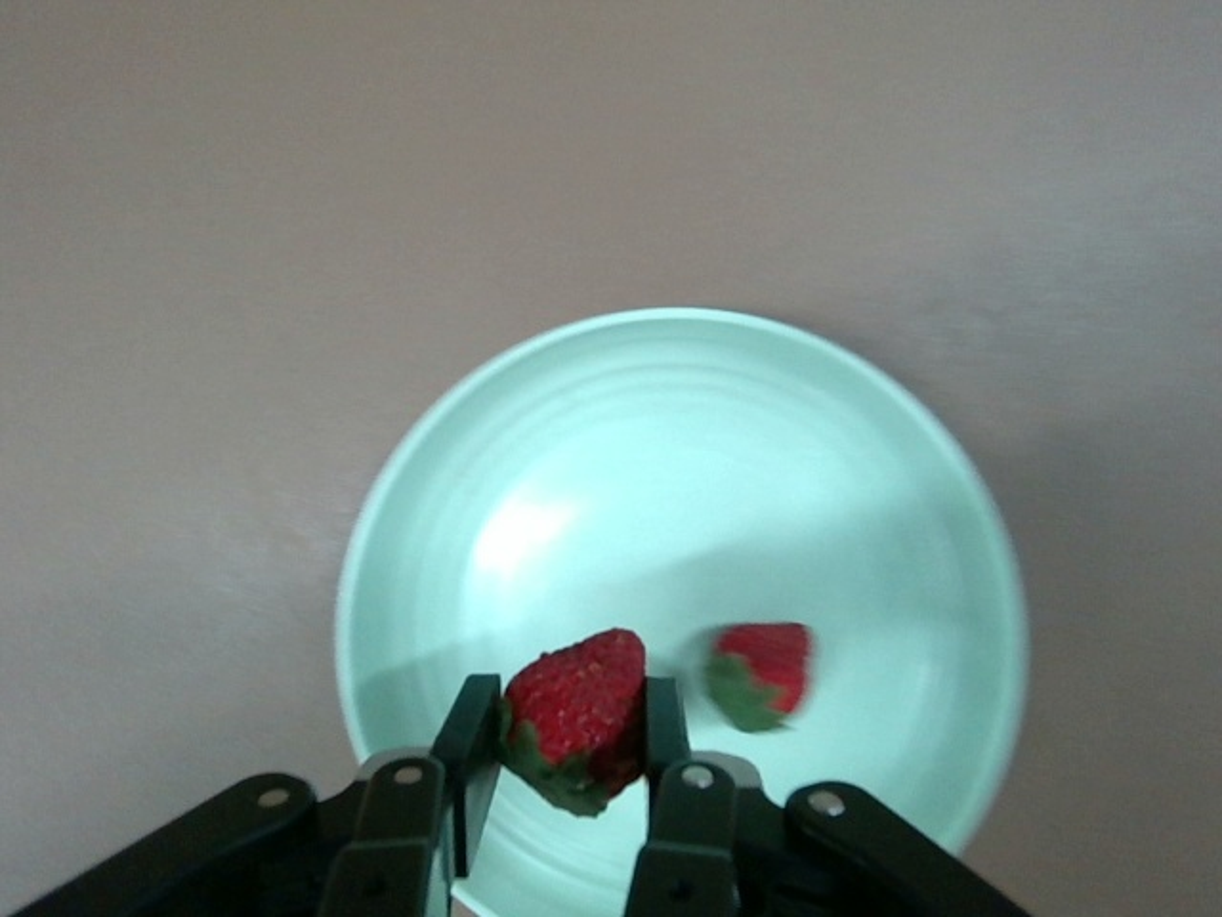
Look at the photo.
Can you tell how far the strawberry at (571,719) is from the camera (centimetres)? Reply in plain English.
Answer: Roughly 13.6 centimeters.
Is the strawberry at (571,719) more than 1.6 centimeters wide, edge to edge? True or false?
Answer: true
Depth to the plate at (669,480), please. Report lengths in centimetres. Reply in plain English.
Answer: I'd say 23.5 centimeters.
